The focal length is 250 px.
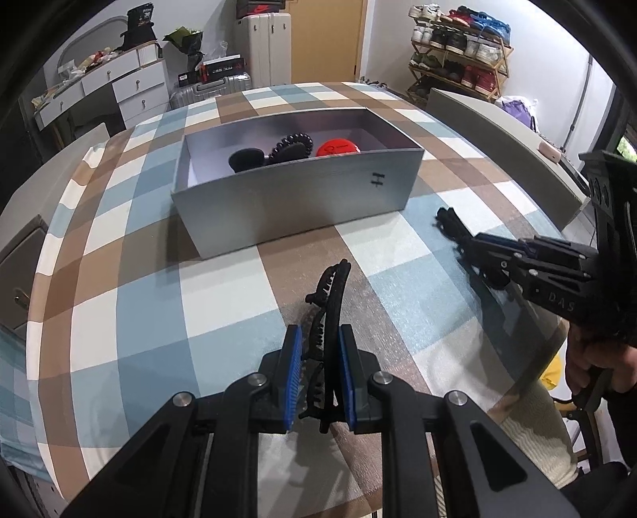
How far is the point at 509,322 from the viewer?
15.0 centimetres

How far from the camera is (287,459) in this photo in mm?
102

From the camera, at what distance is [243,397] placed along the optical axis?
0.068 meters

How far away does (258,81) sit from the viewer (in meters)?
1.191

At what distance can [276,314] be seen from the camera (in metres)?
0.151

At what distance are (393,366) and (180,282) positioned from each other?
15.6cm

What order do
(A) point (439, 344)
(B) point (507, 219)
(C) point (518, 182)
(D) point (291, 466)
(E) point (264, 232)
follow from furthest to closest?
(C) point (518, 182) → (B) point (507, 219) → (E) point (264, 232) → (A) point (439, 344) → (D) point (291, 466)

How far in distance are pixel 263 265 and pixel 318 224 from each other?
53 millimetres

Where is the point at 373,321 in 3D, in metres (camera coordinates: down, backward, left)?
(0.031, -0.151, -0.034)

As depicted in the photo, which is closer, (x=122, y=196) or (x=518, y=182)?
(x=122, y=196)

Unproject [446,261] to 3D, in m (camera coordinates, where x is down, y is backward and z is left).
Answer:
(-0.009, -0.180, -0.104)

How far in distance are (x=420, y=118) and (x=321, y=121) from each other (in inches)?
11.51

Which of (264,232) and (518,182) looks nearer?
(264,232)

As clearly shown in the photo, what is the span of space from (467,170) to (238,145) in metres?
0.290

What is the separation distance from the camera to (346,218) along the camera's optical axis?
193 millimetres

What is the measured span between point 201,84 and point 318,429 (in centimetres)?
150.8

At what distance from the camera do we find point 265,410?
0.221 ft

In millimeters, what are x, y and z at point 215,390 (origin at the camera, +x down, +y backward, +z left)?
(68, -121, 59)

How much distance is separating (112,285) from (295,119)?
0.722 ft

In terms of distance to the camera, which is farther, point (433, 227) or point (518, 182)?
point (518, 182)

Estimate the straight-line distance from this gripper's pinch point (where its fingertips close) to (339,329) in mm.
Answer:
22

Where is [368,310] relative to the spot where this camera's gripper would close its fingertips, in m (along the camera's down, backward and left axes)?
(-0.010, -0.024, -0.032)

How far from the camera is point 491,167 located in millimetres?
294

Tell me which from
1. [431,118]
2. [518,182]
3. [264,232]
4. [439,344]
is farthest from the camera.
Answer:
[431,118]

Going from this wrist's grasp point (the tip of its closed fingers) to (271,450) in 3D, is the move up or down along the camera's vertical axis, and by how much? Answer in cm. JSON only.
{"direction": "down", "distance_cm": 6.0}

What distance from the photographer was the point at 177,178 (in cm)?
13.2

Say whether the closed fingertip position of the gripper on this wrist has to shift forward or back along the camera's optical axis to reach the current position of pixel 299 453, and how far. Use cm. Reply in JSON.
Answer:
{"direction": "back", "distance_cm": 2.6}
